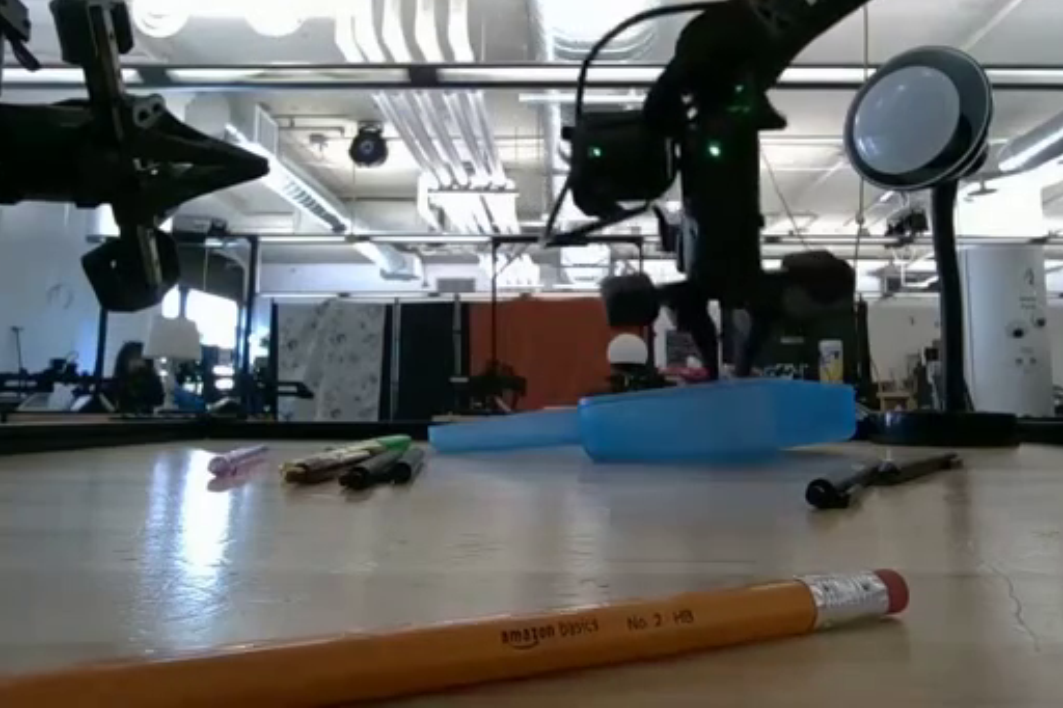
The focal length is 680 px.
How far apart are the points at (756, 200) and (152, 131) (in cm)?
39.4
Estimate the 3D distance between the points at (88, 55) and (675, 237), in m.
0.397
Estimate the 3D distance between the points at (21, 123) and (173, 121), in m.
0.077
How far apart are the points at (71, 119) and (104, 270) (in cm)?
9.1
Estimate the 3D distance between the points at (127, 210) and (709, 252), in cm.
38.0
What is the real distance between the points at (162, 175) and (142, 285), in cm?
7.2
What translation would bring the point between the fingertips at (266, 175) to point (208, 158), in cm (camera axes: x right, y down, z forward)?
-2.4, -0.4, -2.5
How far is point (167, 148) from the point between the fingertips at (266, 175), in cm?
5.7
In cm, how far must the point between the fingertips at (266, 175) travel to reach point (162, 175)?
6.3
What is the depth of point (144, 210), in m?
0.413
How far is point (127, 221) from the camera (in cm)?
42.2
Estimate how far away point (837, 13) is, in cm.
47.5
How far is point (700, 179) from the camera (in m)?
0.471
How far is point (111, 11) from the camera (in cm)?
37.4
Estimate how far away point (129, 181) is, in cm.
42.2
